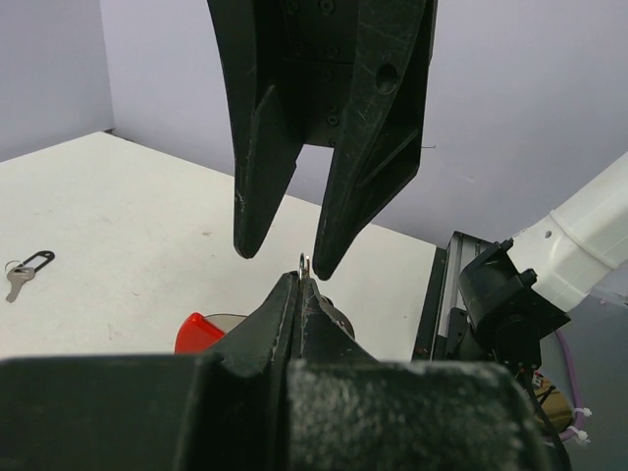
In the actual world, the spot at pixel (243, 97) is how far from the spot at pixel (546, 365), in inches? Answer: Straight line: 18.9 inches.
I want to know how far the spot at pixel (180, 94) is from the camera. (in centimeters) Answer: Close to 73.9 centimeters.
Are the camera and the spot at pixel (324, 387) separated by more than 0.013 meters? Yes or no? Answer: yes
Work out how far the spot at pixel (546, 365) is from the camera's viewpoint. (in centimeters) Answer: The spot at pixel (546, 365) sits about 45.9 centimeters away.
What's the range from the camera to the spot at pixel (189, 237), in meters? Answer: The spot at pixel (189, 237) sits about 0.542 meters away.
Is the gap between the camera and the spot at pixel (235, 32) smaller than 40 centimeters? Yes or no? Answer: yes
